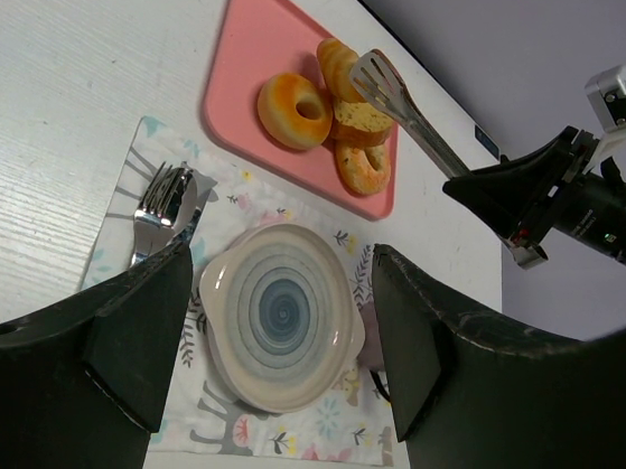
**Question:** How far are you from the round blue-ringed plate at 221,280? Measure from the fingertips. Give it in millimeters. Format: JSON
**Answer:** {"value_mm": 270}

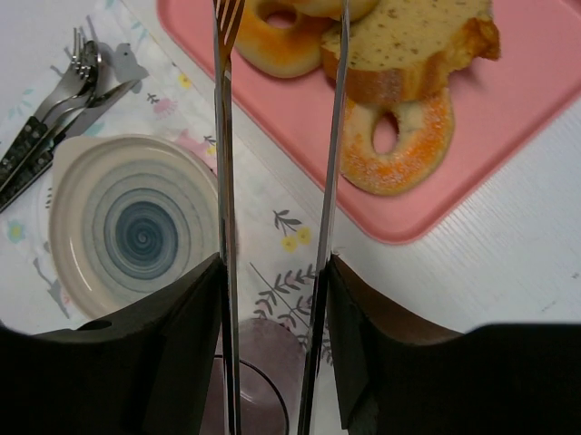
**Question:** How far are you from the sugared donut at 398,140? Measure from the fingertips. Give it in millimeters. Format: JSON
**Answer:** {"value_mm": 148}

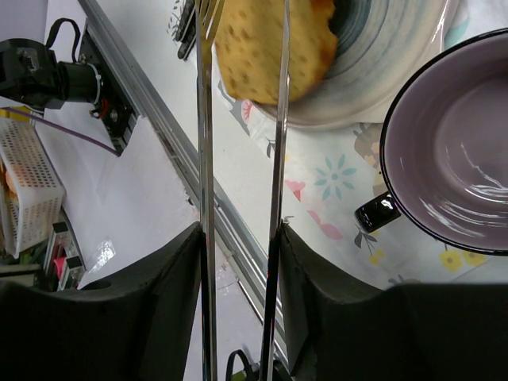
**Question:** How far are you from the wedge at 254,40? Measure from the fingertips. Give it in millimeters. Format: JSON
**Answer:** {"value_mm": 141}

